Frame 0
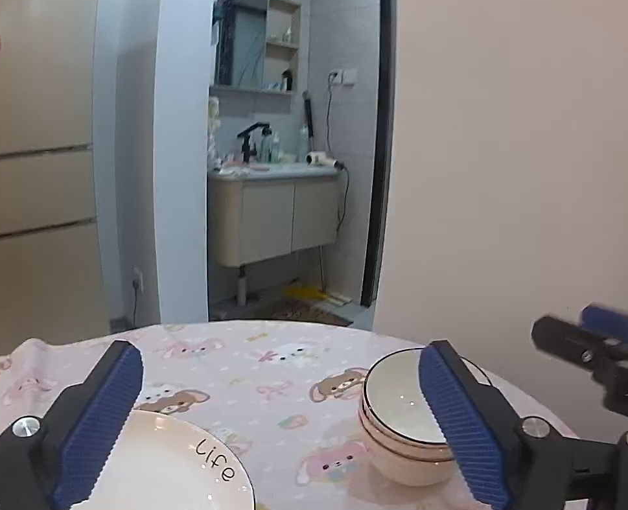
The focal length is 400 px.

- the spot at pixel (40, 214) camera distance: 1.03 meters.
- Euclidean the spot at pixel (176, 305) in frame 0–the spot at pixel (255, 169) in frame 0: 0.70 meters.
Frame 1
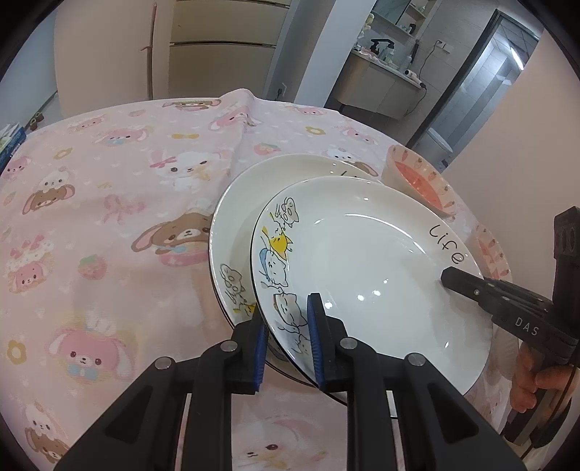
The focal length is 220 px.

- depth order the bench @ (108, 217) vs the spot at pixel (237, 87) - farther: The spot at pixel (237, 87).
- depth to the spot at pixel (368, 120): 2.06 meters.
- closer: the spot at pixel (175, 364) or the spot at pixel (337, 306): The spot at pixel (175, 364).
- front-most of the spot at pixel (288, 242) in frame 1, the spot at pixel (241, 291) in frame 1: The spot at pixel (241, 291) in frame 1.
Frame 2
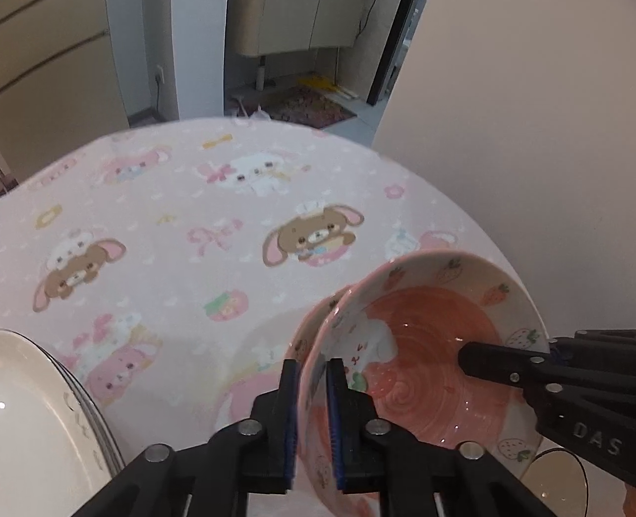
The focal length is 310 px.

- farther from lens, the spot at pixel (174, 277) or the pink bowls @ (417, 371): The spot at pixel (174, 277).
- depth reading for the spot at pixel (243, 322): 0.20 meters.
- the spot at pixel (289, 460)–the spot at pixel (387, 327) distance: 0.08 meters.
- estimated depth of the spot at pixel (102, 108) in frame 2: 0.81 meters.
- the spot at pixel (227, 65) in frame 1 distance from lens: 0.79 meters.
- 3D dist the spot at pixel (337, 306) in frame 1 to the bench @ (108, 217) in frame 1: 0.21 meters.
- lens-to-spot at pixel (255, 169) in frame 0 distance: 1.77 meters.
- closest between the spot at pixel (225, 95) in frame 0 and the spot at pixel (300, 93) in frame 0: The spot at pixel (225, 95) in frame 0.
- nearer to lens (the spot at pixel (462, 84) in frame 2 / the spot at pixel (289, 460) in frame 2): The spot at pixel (289, 460) in frame 2.
